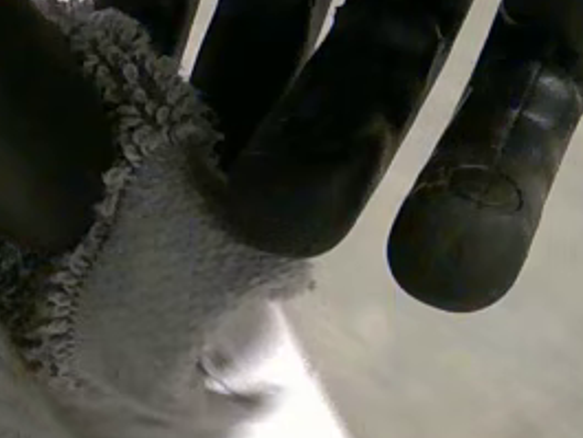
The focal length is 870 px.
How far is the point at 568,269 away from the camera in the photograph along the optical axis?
0.63 metres

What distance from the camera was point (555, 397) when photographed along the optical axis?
0.61 m

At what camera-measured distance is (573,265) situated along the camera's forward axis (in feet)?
2.06

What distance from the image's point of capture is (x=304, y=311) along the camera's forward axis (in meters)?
0.71

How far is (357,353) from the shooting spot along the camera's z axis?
68.4 cm

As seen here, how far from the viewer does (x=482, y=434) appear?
62.5cm
